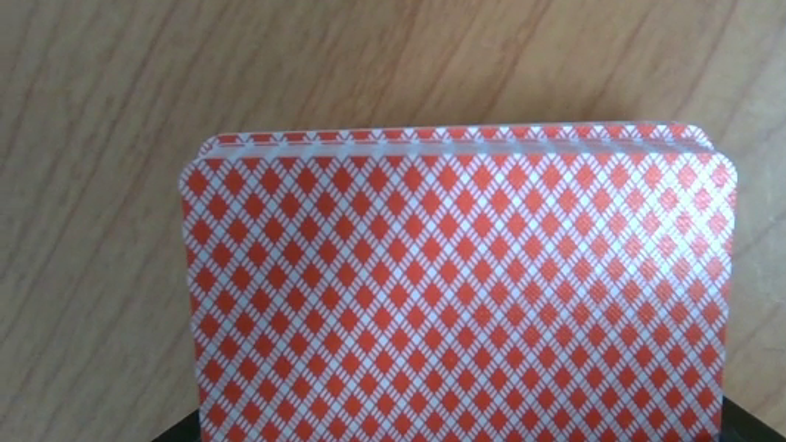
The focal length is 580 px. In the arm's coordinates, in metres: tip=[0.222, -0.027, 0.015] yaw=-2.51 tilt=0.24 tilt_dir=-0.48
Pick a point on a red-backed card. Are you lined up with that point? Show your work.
Red-backed card: at (460, 324)
Going straight down, the gripper lands at: (473, 398)
Gap right in the picture: about 0.002 m
Gap up in the picture: about 0.026 m
Picture right, in the arm's axes = (cos(yaw), sin(yaw)) = (cos(-2.51), sin(-2.51)) = (-0.807, -0.590)
Picture up, in the arm's axes = (-sin(yaw), cos(yaw)) = (0.590, -0.807)
Move = gap right * picture right + gap up * picture up = 0.002 * (-0.807, -0.590) + 0.026 * (0.590, -0.807) = (0.014, -0.022) m
Target = tip + move = (0.222, -0.027) + (0.014, -0.022) = (0.236, -0.049) m
Length of the move = sqrt(0.014^2 + (-0.022)^2) = 0.026 m
Lined up (within 0.02 m)? 0.026 >= 0.02, so no
